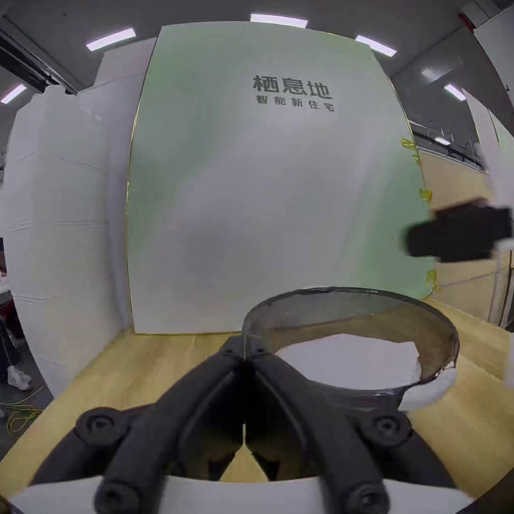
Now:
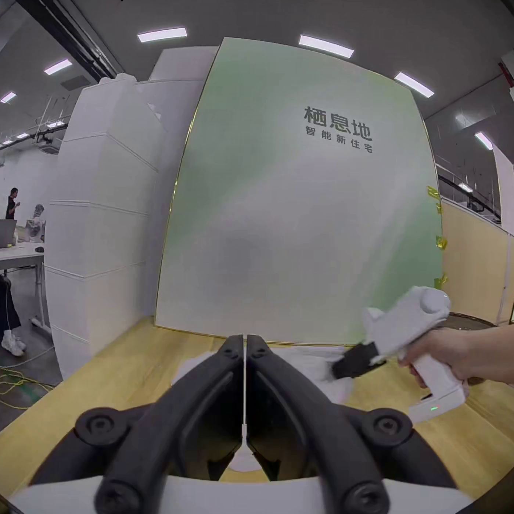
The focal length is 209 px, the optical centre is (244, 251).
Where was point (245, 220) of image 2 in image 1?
[206, 206]
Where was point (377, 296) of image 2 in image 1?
[367, 258]
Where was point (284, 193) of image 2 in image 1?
[244, 169]
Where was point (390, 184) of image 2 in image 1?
[360, 141]
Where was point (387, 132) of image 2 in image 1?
[347, 89]
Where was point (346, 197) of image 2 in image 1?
[312, 161]
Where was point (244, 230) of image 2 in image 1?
[207, 216]
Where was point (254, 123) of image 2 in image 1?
[201, 104]
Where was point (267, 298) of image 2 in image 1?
[246, 285]
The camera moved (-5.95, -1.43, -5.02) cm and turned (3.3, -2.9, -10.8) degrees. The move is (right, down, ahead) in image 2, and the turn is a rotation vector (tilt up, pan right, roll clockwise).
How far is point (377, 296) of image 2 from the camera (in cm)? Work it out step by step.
Same point in image 1: (367, 258)
Lens distortion: too large to triangulate
Estimated depth ≈ 65.4 cm
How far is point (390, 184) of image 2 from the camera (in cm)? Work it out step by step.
Same point in image 1: (360, 141)
Lens distortion: too large to triangulate
Estimated depth ≈ 67.4 cm
